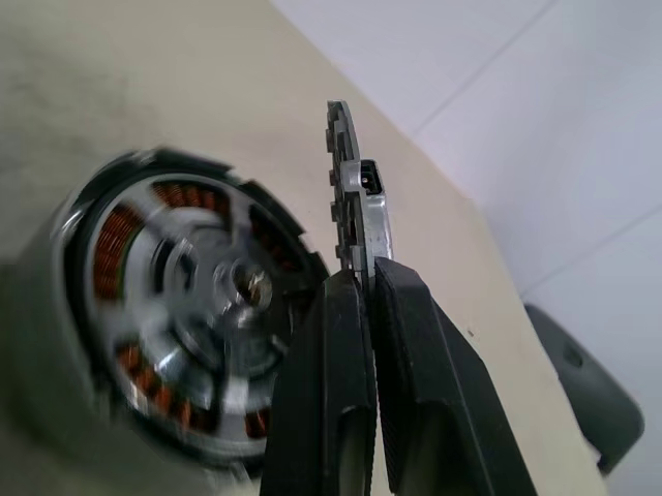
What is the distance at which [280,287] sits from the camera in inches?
5.13

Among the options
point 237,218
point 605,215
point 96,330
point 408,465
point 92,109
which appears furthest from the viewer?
point 605,215

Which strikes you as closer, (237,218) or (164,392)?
(164,392)

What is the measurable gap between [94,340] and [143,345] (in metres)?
0.012

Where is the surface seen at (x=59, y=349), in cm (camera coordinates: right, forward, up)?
(-6.0, 9.2, -2.3)

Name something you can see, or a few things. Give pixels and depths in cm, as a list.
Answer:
- motor housing (155, 311): 10.7 cm
- lid (352, 196): 10.2 cm

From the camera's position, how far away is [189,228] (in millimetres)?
127

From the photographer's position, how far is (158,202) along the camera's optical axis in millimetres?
126

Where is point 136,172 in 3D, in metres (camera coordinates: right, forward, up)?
(-0.057, 0.122, 0.023)

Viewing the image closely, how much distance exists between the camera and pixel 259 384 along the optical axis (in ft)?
0.364

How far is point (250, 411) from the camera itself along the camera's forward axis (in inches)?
4.18

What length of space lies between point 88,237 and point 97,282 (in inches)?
0.53

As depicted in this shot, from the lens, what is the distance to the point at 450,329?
0.069m

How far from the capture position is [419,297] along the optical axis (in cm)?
7.3

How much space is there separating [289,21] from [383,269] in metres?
0.583

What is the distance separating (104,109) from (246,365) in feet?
0.540

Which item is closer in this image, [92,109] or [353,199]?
[353,199]

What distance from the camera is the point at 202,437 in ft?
0.316
